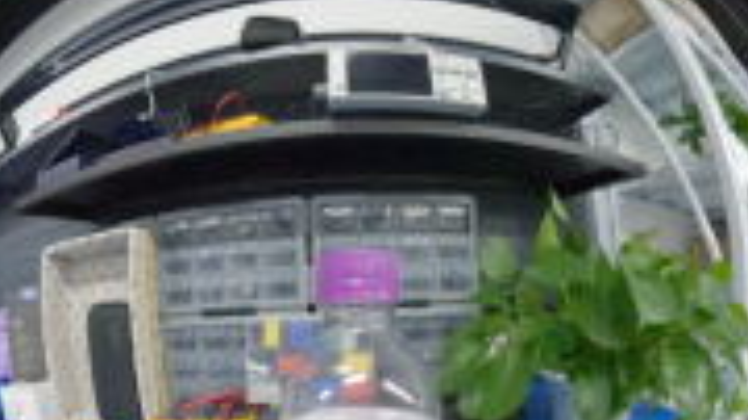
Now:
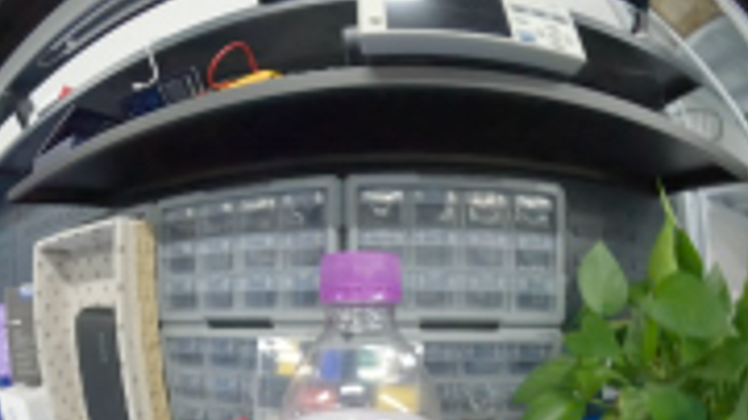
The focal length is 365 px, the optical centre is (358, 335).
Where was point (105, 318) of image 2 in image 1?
[119, 310]
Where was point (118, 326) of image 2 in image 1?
[131, 316]
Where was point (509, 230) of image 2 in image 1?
[432, 232]
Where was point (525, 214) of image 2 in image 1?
[445, 219]
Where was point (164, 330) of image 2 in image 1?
[163, 322]
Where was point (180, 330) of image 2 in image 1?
[178, 321]
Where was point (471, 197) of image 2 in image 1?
[404, 209]
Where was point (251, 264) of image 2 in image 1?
[237, 265]
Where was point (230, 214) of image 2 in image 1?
[219, 226]
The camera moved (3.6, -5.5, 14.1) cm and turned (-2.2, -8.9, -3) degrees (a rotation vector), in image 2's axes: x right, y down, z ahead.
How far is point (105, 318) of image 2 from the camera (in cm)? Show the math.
Match in image 1: (119, 310)
Lens distortion: too large to triangulate
Estimated depth ≈ 39.1 cm
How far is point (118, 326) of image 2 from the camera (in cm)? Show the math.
Match in image 1: (131, 316)
Lens distortion: too large to triangulate
Estimated depth ≈ 38.6 cm
